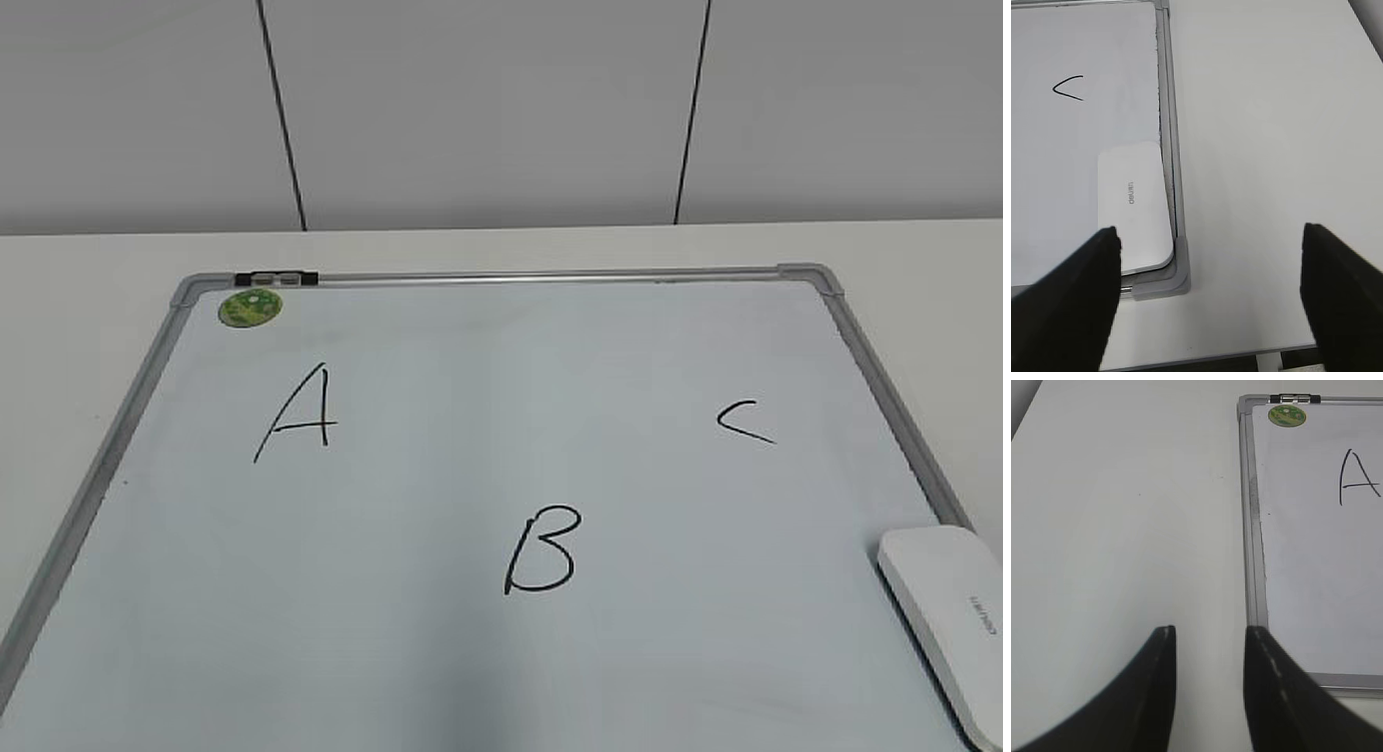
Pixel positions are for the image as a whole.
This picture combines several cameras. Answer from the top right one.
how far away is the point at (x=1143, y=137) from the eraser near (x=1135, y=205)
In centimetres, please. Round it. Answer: It comes to 9 cm.
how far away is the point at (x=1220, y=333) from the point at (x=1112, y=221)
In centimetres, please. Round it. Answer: It comes to 13 cm.
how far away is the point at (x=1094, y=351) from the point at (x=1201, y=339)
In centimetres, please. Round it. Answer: It comes to 22 cm.
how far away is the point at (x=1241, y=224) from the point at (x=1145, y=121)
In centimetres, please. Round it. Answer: It comes to 16 cm.
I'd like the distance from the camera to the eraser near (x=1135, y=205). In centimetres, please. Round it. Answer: Estimated at 35 cm.
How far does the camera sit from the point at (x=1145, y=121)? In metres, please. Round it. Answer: 0.42 m from the camera.
